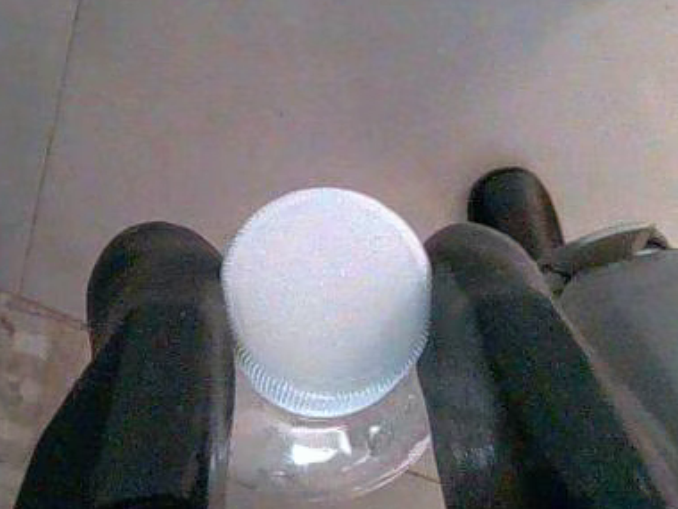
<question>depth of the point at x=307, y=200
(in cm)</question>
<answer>9.1</answer>
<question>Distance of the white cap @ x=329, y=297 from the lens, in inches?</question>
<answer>3.5</answer>
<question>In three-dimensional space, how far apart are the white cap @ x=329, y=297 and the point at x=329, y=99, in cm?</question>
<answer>54.7</answer>
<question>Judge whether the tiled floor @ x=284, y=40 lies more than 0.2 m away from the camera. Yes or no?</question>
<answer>Yes</answer>
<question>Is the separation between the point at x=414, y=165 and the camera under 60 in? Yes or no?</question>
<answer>Yes</answer>
